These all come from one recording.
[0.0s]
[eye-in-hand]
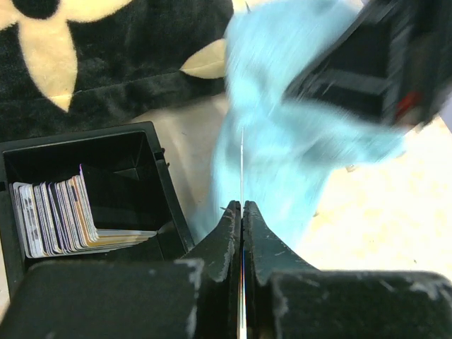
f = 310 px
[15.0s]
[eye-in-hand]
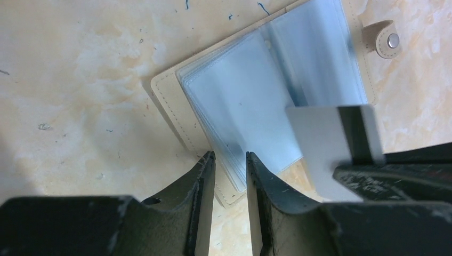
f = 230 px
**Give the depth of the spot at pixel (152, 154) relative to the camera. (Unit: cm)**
14.3 cm

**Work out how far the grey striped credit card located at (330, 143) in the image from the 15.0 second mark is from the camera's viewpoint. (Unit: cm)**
14.6 cm

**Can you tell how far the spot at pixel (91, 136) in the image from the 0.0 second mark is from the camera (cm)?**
25.0 cm

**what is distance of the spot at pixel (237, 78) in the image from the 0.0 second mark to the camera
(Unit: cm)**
22.3 cm

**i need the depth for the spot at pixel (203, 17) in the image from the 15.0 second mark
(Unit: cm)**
13.9 cm

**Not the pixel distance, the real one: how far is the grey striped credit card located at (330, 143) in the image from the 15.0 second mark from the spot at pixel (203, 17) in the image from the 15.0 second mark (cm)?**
11.1 cm

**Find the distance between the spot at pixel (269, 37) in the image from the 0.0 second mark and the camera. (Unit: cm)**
21.2 cm

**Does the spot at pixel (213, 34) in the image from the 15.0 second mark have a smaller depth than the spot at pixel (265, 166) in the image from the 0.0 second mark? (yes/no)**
Yes

